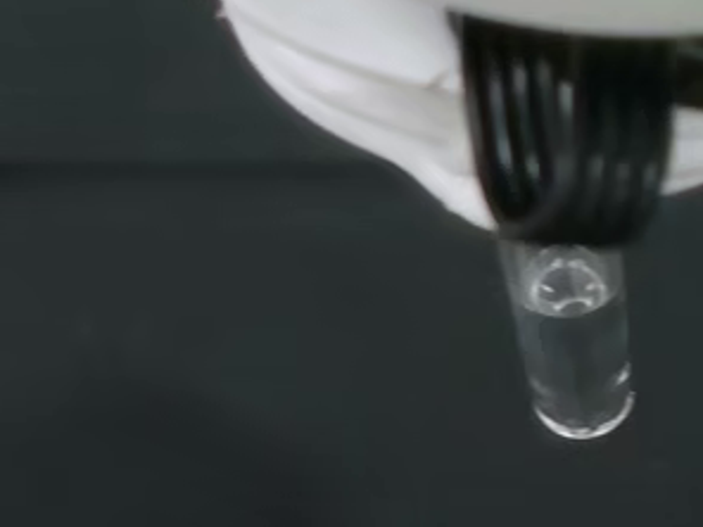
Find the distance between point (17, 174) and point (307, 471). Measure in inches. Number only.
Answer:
8.1
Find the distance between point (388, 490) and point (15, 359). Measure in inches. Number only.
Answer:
6.1
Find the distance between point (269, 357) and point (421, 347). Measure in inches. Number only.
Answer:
2.2
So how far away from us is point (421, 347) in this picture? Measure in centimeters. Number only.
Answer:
51.5
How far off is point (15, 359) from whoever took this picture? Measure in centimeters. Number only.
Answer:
53.2
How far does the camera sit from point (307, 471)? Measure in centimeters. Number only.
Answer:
48.2
